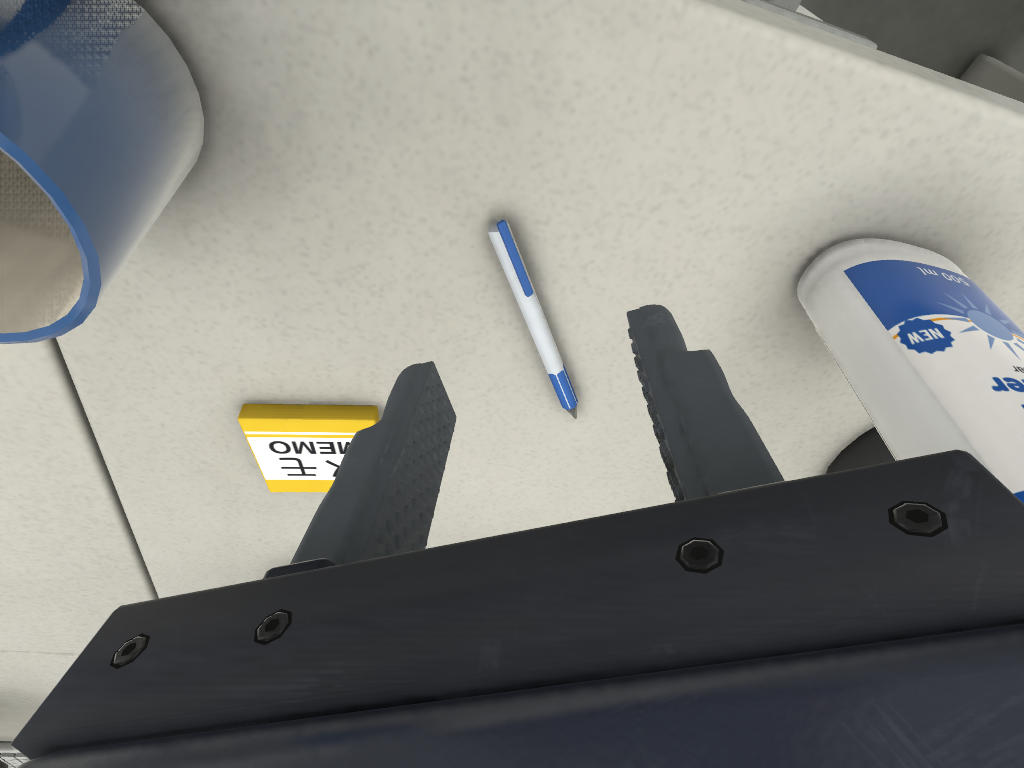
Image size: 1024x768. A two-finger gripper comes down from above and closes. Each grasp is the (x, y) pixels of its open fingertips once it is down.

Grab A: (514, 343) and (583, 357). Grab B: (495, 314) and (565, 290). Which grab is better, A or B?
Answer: B

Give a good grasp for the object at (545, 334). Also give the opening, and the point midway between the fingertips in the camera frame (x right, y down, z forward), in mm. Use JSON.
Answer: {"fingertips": [[510, 338], [571, 321]], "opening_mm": 32, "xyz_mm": [14, -27, 284]}

